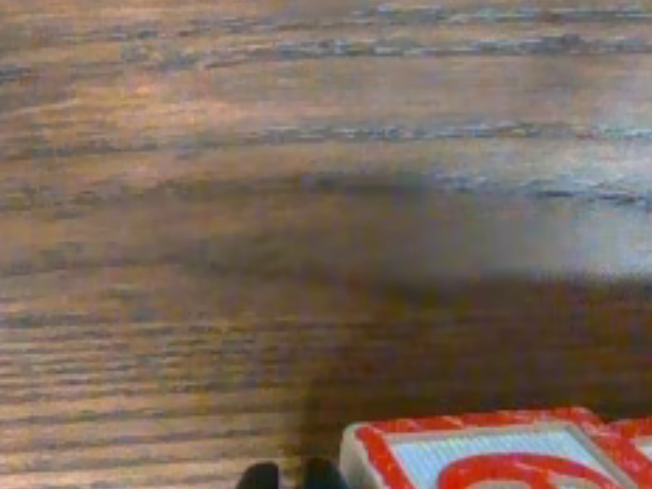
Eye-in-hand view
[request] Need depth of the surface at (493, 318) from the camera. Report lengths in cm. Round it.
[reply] Somewhere near 11 centimeters.
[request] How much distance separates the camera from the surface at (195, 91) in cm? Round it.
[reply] About 9 centimeters from the camera.
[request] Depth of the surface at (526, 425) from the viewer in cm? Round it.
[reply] That's 10 centimeters.
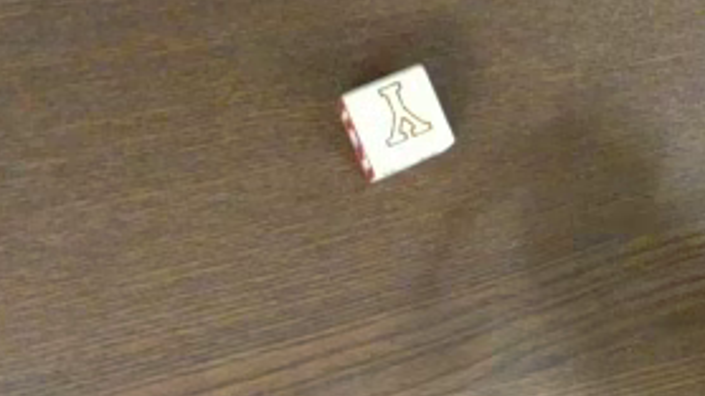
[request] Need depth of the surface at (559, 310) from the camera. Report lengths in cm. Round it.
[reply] Somewhere near 31 centimeters.
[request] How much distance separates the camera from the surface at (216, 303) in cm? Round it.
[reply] About 31 centimeters from the camera.
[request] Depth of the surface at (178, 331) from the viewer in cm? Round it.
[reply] That's 30 centimeters.
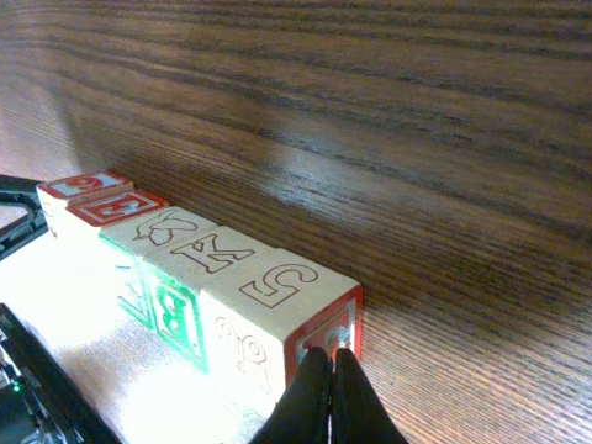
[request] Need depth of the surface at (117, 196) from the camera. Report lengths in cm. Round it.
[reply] Somewhere near 17 centimeters.
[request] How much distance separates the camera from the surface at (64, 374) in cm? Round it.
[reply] About 45 centimeters from the camera.
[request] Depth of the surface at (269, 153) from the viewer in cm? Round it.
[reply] That's 11 centimeters.
